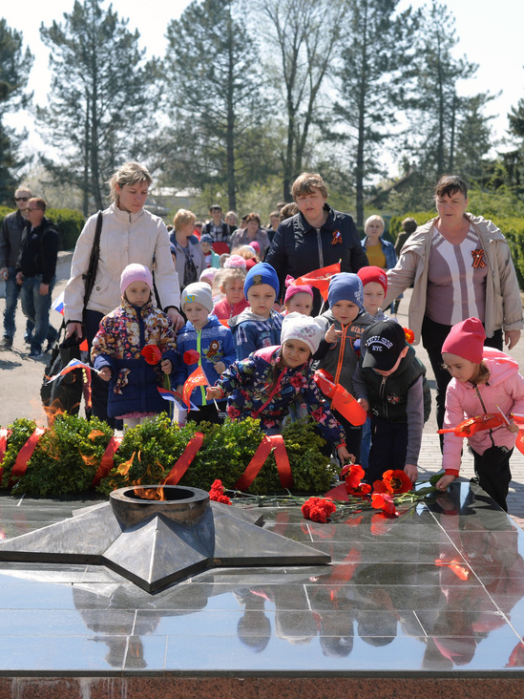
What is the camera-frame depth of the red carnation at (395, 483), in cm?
527.0
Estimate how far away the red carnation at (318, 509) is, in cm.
479.7
